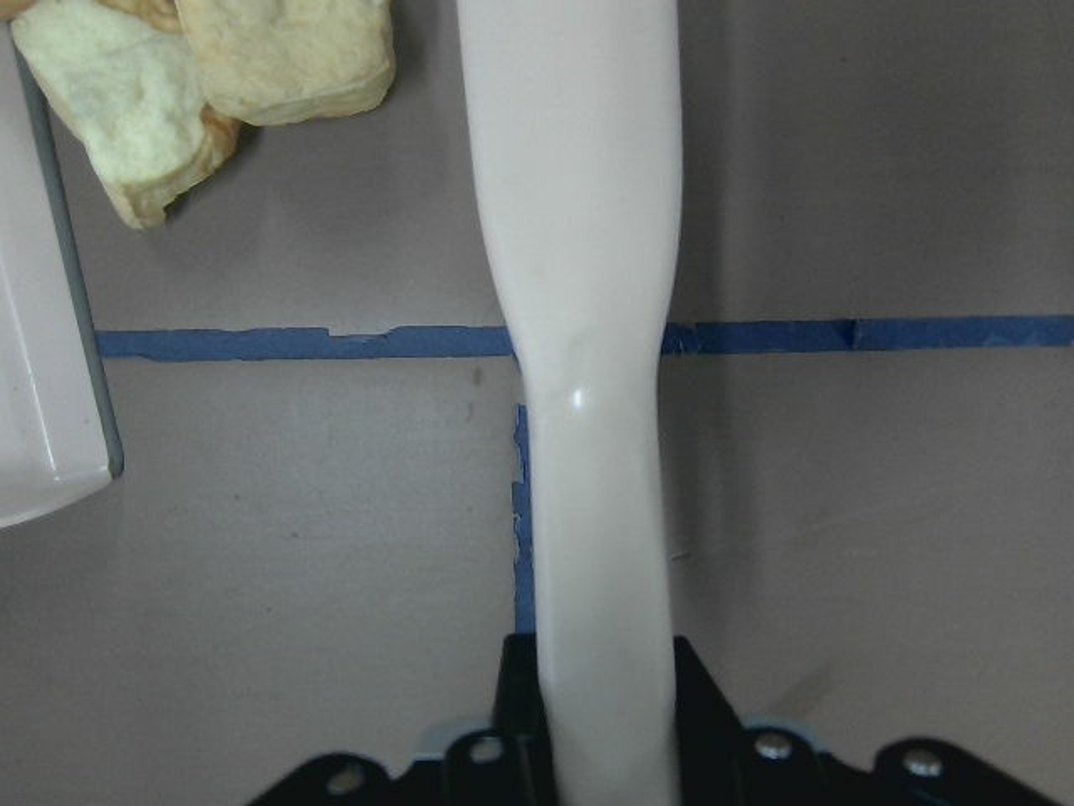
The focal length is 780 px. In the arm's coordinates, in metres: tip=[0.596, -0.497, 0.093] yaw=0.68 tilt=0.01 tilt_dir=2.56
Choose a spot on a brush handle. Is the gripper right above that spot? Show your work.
Brush handle: at (573, 83)
Going straight down, the gripper lands at: (597, 684)
Error right in the picture ~ -0.003 m
Error up in the picture ~ 0.113 m
Picture right, in the arm's axes = (cos(yaw), sin(yaw)) = (cos(0.68), sin(0.68)) = (0.778, 0.629)
Picture up, in the arm's axes = (-sin(yaw), cos(yaw)) = (-0.629, 0.778)
Move = error right * picture right + error up * picture up = -0.003 * (0.778, 0.629) + 0.113 * (-0.629, 0.778) = (-0.073, 0.086) m
Goal = tip + move = (0.596, -0.497) + (-0.073, 0.086) = (0.523, -0.411) m
Length of the move = sqrt((-0.073)**2 + 0.086**2) = 0.113 m
Lined up (within 0.02 m)? 0.113 >= 0.02, so no
